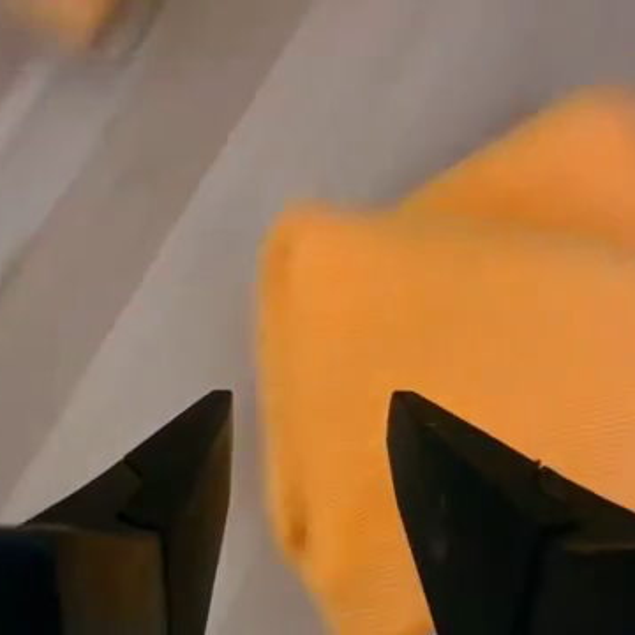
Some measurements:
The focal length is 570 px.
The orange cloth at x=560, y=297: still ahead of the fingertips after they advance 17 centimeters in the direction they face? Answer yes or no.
No
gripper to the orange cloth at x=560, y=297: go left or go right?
Right
